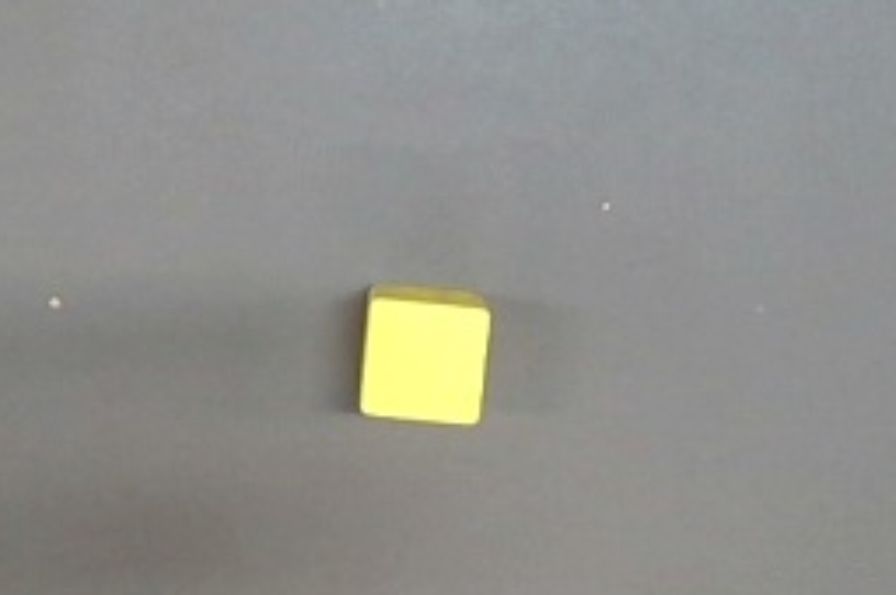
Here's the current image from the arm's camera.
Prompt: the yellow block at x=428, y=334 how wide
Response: 5.1 cm.

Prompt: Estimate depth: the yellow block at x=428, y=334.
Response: 56.1 cm.

